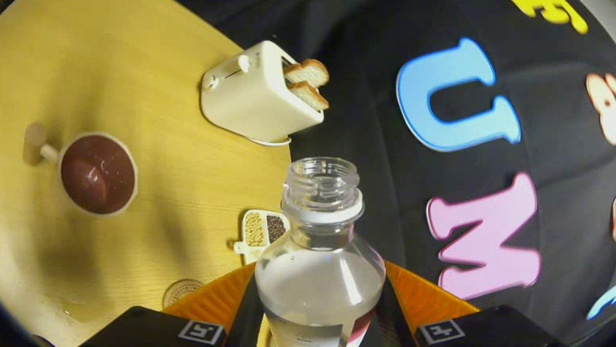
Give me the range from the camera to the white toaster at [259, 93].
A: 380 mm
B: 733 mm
A
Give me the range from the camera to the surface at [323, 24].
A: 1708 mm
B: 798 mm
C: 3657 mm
B
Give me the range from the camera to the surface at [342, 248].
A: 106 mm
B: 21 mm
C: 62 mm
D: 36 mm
A
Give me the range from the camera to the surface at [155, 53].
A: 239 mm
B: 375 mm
B
